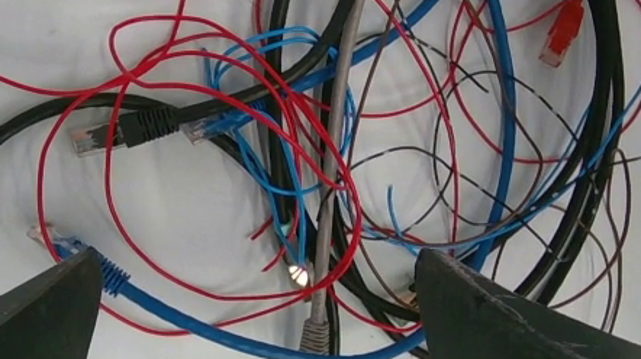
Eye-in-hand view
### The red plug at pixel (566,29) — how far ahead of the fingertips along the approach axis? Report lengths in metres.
Approximately 0.19 metres.

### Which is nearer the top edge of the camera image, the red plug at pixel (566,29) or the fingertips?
The red plug at pixel (566,29).

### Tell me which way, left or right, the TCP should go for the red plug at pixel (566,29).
Right.

